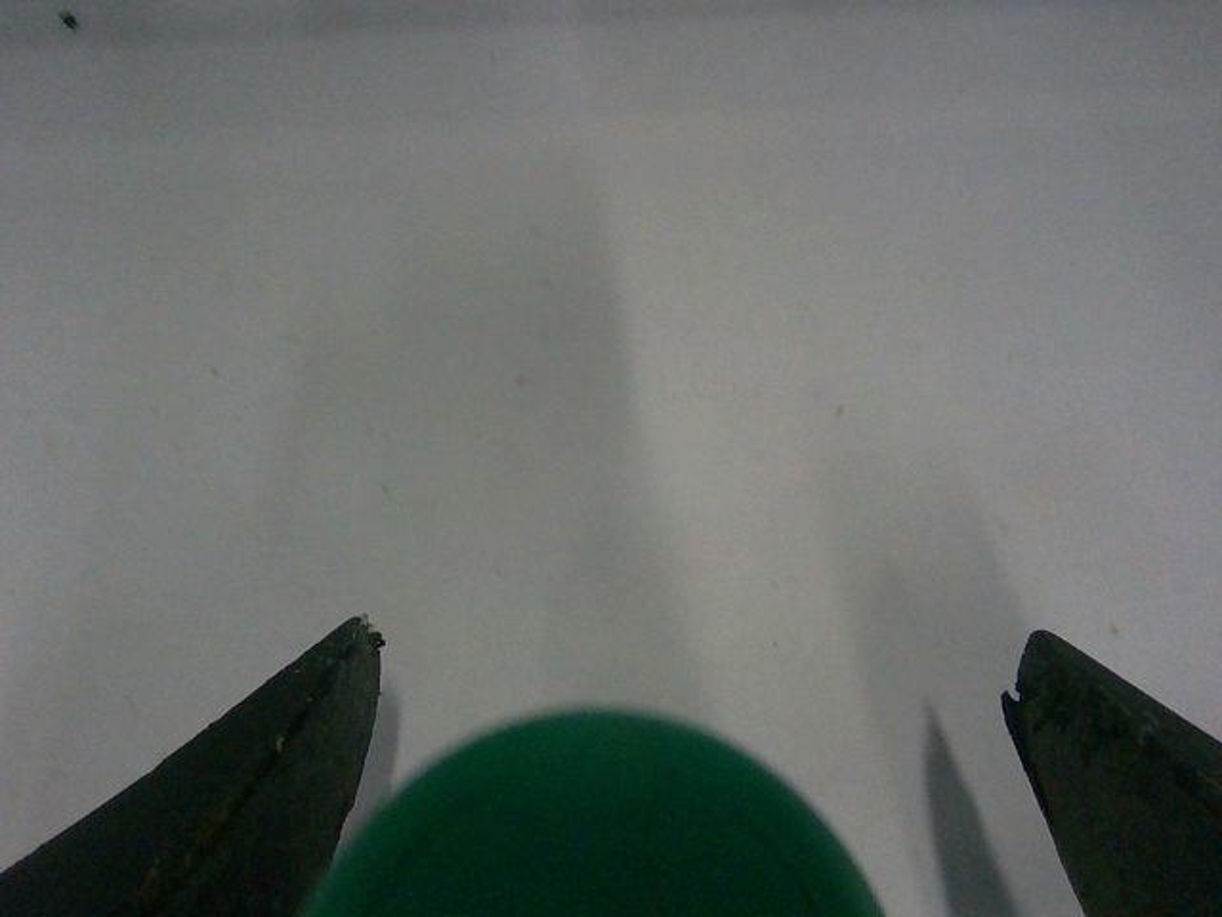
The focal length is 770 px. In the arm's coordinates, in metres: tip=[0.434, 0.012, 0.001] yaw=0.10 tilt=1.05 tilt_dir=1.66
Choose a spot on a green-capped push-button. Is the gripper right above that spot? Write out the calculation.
Green-capped push-button: pixel (596, 820)
Going straight down, the gripper lands at: (682, 703)
Offset right in the picture ≈ -0.012 m
Offset up in the picture ≈ -0.023 m
Picture right, in the arm's axes = (cos(yaw), sin(yaw)) = (cos(0.10), sin(0.10)) = (0.995, 0.100)
Picture up, in the arm's axes = (-sin(yaw), cos(yaw)) = (-0.100, 0.995)
Move = offset right · picture right + offset up · picture up = -0.012 · (0.995, 0.100) + (-0.023) · (-0.100, 0.995) = (-0.010, -0.024) m
New position = tip + move = (0.434, 0.012) + (-0.010, -0.024) = (0.424, -0.012) m
Length of the move = √((-0.010)² + (-0.024)²) = 0.026 m
Lined up (within 0.02 m)? 0.026 ≥ 0.02, so no
